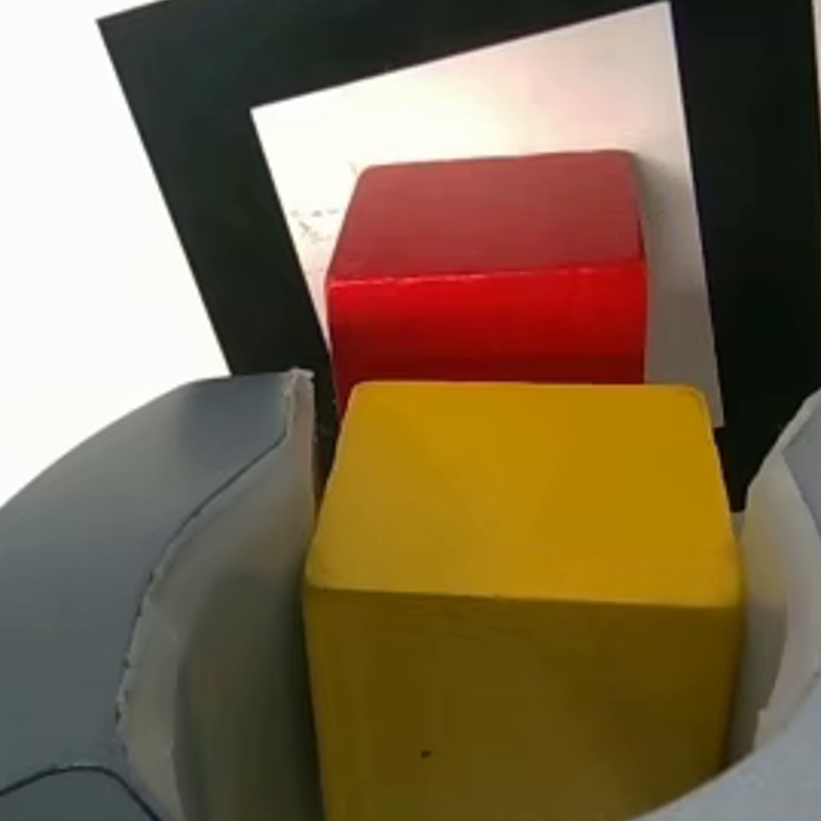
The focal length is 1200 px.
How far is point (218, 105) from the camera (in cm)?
17.9
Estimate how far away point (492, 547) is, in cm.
10.7
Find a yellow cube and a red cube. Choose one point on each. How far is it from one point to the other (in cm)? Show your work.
Yellow cube: at (529, 614), depth ≈ 10.3 cm
Red cube: at (483, 276), depth ≈ 14.5 cm
Difference in the image plane ≈ 3.7 cm
Depth difference = 14.5 - 10.3 = 4.2 cm
Total distance = sqrt(difference in the image plane^2 + depth difference^2) = sqrt(3.7^2 + 4.2^2) = 5.6 cm
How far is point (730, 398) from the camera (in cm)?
19.5
